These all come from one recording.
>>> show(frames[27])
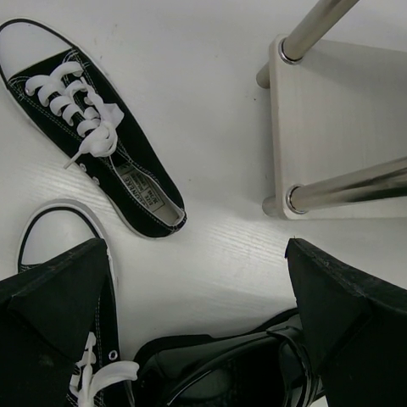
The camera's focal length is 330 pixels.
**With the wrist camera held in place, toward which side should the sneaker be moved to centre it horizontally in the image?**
Right

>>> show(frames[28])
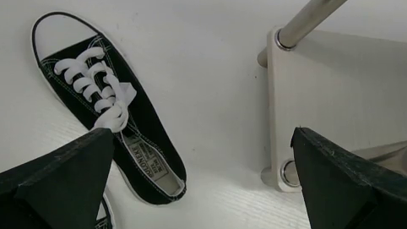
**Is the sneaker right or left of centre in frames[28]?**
Left

